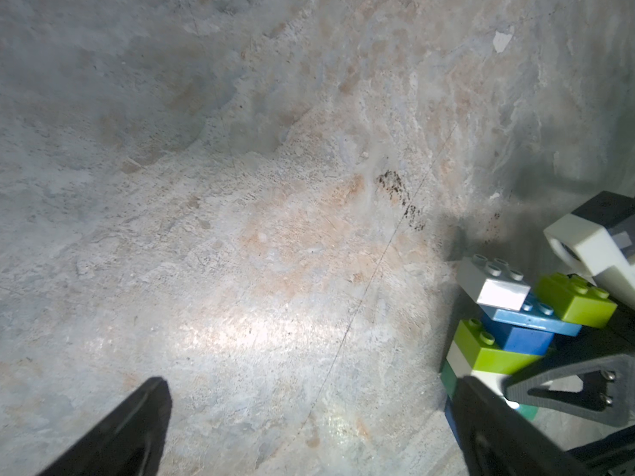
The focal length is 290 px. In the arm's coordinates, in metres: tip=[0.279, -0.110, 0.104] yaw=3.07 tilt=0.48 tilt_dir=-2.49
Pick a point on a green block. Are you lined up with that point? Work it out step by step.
Green block: pixel (579, 302)
Going straight down, the gripper lands at: (256, 282)
Gap right in the picture ≈ 0.209 m
Gap up in the picture ≈ -0.019 m
Picture right, in the arm's axes = (cos(yaw), sin(yaw)) = (cos(3.07), sin(3.07)) = (-0.997, 0.072)
Picture up, in the arm's axes = (-sin(yaw), cos(yaw)) = (-0.072, -0.997)
Move = gap right · picture right + gap up · picture up = 0.209 · (-0.997, 0.072) + (-0.019) · (-0.072, -0.997) = (-0.207, 0.034) m
Goal = tip + move = (0.279, -0.110) + (-0.207, 0.034) = (0.072, -0.076) m
Distance to move = √((-0.207)² + 0.034²) = 0.210 m
Lined up (within 0.02 m)? 0.210 ≥ 0.02, so no
